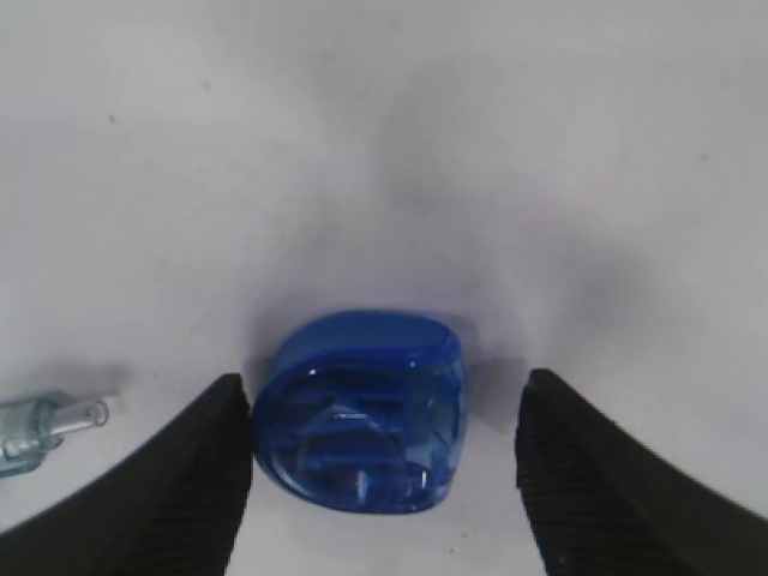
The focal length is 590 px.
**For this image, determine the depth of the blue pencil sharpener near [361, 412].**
From the look of it, the blue pencil sharpener near [361, 412] is 4.3 inches from the camera.

